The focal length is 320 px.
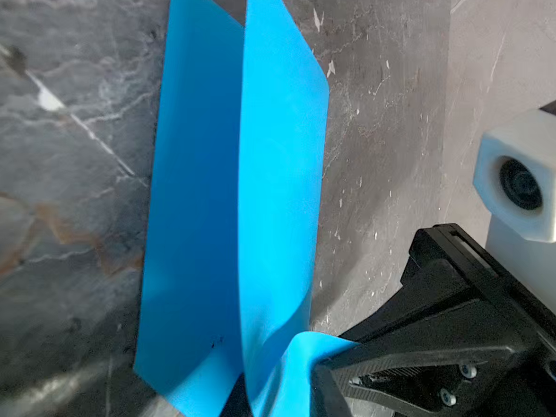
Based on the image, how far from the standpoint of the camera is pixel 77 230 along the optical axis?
2.82 inches

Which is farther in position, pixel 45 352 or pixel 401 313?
pixel 401 313

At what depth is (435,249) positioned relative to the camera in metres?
0.161

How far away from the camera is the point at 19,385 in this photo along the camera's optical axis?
0.065m

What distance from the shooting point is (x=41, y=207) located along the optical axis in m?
0.066

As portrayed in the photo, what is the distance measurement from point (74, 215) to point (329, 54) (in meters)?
0.143

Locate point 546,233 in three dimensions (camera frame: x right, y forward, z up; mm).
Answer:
(87, 101, -8)

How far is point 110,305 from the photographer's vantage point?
0.079 metres

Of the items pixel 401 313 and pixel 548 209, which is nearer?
pixel 548 209

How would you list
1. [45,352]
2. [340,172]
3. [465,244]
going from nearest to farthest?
[45,352], [465,244], [340,172]

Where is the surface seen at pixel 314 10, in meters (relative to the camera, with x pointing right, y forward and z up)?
(0.017, 0.151, 0.088)

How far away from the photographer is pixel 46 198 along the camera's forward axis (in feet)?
0.217

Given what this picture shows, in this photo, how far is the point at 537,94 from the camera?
55.3cm

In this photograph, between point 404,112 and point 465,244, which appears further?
point 404,112

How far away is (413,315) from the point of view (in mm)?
136

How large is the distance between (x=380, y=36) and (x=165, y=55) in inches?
7.90

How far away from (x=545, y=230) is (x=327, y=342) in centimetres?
8.3

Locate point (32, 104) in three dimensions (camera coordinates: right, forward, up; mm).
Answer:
(-48, 63, 19)

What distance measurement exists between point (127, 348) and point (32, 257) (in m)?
0.033

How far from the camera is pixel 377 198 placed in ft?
0.857

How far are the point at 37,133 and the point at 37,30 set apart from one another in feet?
0.060

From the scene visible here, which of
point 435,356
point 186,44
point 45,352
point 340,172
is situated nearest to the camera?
point 45,352

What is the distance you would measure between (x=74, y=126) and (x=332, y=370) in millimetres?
115
